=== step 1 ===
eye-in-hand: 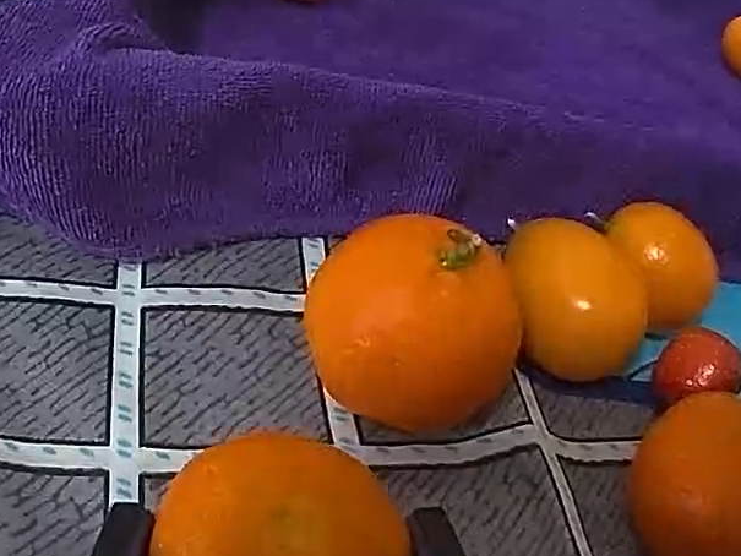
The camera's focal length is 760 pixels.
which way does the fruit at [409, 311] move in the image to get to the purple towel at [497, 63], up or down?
up

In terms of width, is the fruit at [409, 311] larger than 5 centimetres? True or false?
false

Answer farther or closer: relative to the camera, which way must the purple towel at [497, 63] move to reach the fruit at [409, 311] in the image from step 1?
closer

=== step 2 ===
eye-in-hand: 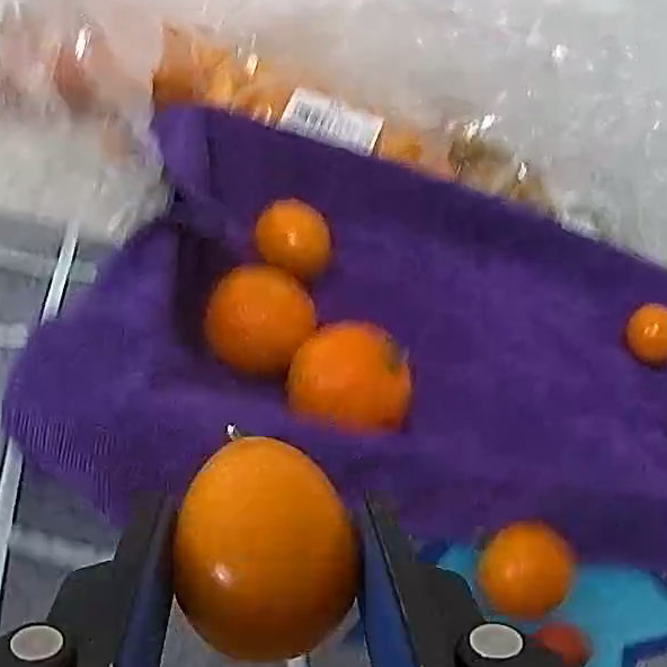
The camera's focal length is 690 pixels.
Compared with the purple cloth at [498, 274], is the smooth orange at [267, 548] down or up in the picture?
down

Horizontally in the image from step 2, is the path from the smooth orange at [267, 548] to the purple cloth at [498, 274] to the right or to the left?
right

